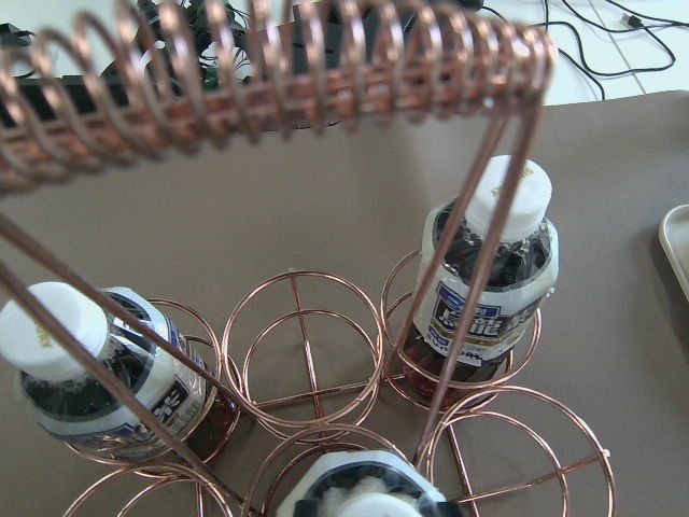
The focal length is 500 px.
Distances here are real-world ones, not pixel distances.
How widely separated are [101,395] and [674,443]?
365 millimetres

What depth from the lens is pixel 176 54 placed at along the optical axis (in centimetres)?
9.1

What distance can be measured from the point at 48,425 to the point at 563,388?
0.33 meters

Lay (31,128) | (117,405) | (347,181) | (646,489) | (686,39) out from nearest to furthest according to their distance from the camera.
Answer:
1. (31,128)
2. (117,405)
3. (646,489)
4. (347,181)
5. (686,39)

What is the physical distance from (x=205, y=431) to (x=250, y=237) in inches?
7.19

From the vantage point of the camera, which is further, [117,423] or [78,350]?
[117,423]

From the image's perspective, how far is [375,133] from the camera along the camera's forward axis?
486 mm

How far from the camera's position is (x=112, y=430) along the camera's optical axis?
8.12 inches

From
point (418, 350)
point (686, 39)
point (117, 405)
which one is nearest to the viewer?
point (117, 405)

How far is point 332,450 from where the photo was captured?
0.34 meters

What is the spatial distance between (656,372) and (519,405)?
0.11 meters

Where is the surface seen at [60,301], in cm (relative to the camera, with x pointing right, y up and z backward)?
(-10.8, -1.5, -19.0)

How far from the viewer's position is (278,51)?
0.278 ft

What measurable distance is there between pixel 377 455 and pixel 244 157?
356mm

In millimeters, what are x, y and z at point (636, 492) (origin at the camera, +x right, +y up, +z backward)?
(194, -154, -331)

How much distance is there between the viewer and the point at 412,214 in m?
0.44

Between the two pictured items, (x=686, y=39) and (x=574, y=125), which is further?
(x=686, y=39)

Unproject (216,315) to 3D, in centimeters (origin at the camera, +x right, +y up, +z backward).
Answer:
(-10.0, -4.2, -39.3)

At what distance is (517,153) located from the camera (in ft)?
0.34

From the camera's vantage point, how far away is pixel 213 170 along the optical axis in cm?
46.5

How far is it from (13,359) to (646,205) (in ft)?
1.56

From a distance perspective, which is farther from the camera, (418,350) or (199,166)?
(199,166)

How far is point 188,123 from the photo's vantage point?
84mm
